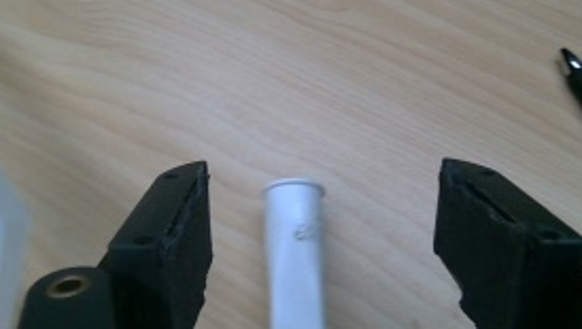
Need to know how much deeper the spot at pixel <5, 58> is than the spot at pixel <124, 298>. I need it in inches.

Roughly 7.2 inches

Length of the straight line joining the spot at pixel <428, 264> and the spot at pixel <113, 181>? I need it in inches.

Roughly 5.7 inches

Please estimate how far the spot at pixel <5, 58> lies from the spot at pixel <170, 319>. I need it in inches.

Roughly 9.6 inches

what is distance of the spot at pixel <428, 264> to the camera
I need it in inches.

Roughly 7.6 inches

